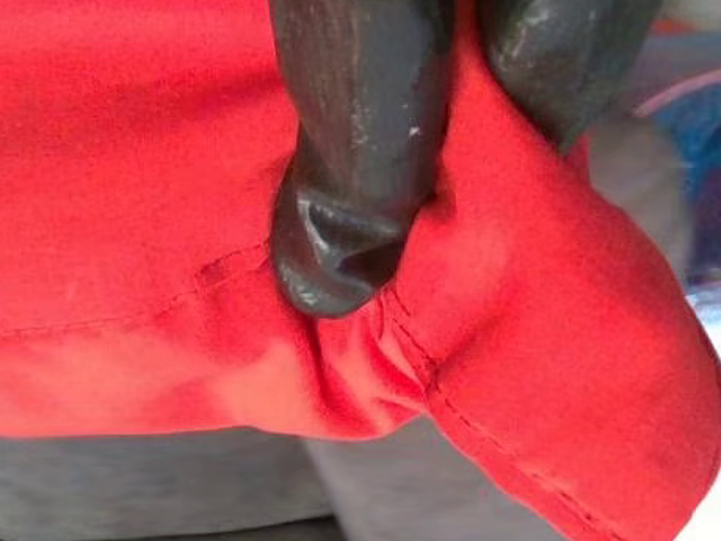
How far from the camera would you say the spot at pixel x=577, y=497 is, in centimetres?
7.2 centimetres
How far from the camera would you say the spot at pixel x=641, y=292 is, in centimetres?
6.9 centimetres
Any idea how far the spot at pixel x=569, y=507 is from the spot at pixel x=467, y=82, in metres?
0.050 metres
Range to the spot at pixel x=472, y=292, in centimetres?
7.2 centimetres
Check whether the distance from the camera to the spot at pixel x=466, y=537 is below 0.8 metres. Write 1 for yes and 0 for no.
1
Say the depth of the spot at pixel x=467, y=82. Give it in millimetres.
58 millimetres
